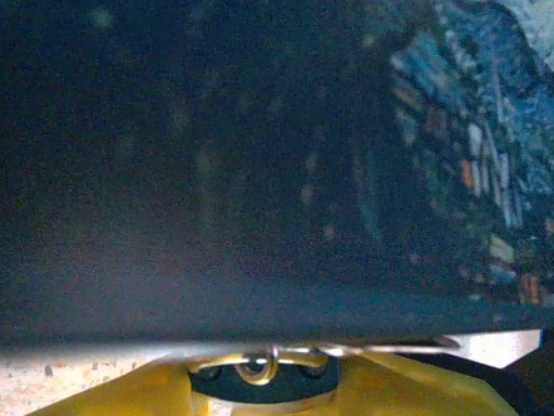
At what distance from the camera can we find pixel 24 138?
34 mm

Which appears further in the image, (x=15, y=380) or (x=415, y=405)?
(x=15, y=380)

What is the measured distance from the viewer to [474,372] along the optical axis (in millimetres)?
126

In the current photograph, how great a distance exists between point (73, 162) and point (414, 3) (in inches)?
2.22

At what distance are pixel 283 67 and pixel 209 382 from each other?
0.171ft

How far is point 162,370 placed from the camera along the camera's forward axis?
8.2 centimetres

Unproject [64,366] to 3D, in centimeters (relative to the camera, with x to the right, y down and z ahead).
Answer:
(-5.5, 4.1, 12.3)

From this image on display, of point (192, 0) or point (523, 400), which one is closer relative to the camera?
point (192, 0)

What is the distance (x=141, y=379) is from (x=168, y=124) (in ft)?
0.172

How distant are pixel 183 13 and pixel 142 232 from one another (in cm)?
2.0

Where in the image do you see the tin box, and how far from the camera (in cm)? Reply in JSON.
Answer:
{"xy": [235, 153], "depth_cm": 4.7}

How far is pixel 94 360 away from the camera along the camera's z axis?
0.424ft

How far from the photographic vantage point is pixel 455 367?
0.125 m

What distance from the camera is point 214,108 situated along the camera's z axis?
1.77 inches

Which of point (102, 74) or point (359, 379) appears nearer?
point (102, 74)

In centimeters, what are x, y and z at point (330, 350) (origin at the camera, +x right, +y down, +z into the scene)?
(0.9, 2.5, 8.7)

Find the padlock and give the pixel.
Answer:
(262,382)

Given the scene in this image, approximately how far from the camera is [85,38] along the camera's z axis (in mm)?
37

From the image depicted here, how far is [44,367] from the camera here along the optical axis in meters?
0.119
